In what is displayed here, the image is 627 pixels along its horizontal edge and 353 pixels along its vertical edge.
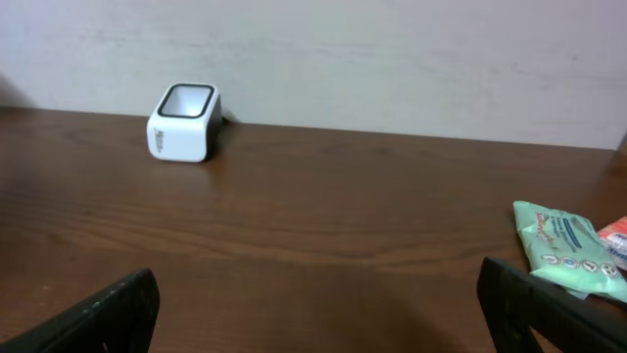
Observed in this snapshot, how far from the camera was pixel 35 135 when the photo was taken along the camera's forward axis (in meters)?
0.523

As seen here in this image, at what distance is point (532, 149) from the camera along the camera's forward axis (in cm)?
59.0

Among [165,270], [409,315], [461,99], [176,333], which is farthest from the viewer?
[461,99]

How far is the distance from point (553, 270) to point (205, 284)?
32.8cm

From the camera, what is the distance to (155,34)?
53.1cm

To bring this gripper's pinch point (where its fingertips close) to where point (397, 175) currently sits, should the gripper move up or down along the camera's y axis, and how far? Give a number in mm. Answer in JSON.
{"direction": "up", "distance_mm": 35}

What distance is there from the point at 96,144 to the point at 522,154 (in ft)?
2.408

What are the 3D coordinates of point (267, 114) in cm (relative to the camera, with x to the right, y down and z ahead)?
(-8.1, -11.6, 60.7)

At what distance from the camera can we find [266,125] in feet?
2.028

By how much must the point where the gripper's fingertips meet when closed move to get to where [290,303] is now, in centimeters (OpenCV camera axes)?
(-1.8, 7.9, 18.6)

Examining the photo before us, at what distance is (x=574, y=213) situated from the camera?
42.1 centimetres

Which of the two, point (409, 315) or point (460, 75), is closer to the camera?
point (409, 315)

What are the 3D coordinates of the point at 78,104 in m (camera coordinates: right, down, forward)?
(-0.445, -0.136, 0.605)

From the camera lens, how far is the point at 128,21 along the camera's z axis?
52.1cm

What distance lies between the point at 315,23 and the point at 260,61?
11.4cm

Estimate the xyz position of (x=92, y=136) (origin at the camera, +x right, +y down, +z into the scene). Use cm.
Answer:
(-36.7, -6.5, 53.1)

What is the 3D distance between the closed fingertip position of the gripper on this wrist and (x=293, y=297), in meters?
0.206

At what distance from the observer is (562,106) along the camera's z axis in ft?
1.898

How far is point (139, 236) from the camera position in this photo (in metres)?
0.339

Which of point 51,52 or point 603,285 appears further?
point 51,52

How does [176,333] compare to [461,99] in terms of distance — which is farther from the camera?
[461,99]

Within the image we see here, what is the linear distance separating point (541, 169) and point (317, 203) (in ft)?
1.297

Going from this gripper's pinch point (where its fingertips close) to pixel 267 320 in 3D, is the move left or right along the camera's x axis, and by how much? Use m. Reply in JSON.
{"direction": "left", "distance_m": 0.036}

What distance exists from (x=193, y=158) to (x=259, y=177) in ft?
0.349

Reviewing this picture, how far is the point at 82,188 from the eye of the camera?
40.7 cm

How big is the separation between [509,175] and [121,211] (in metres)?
0.558

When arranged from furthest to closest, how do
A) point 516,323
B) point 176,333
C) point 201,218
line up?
point 201,218, point 176,333, point 516,323
